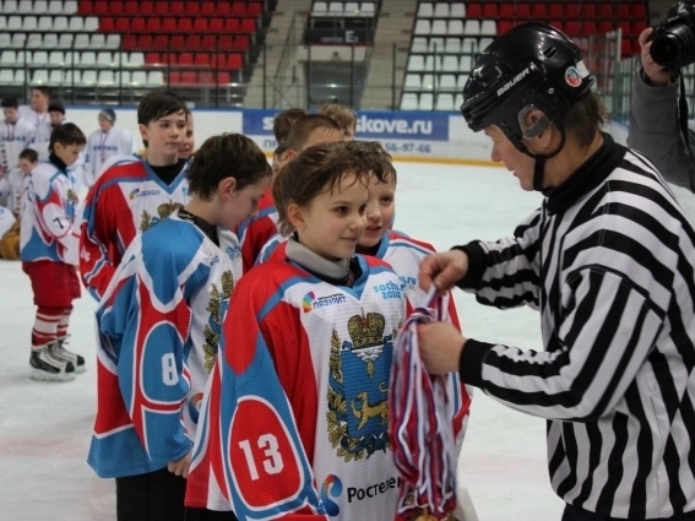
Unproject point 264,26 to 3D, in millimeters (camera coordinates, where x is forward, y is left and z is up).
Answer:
(21666, 1625, 4563)

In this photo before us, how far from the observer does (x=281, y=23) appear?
2151 centimetres

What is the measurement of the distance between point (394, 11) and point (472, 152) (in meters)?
5.91

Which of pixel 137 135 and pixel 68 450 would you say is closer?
pixel 68 450

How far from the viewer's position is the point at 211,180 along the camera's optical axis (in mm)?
2527

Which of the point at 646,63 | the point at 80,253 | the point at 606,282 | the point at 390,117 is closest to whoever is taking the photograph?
the point at 606,282

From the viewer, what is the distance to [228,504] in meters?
1.98

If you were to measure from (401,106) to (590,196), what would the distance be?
16.6 meters

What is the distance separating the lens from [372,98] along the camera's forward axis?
18321mm

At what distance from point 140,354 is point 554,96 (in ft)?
3.87

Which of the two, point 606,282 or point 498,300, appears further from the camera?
point 498,300

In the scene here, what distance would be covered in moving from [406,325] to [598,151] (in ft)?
1.32

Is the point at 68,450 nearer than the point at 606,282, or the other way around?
the point at 606,282

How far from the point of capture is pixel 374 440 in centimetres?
193

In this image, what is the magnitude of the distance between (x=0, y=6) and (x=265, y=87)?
7388mm

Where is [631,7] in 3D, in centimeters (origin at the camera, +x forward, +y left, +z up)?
(2061, -525, 466)

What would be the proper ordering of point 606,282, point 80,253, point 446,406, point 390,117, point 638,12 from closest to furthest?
point 606,282 < point 446,406 < point 80,253 < point 390,117 < point 638,12

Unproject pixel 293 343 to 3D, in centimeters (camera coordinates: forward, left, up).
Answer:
(187, 9, -14)

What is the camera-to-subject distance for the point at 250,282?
74.7 inches

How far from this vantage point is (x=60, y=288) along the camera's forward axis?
551 cm

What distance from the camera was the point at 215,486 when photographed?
1.97 meters

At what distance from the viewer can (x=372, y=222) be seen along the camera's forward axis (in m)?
2.20

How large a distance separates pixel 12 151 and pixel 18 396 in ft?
21.1
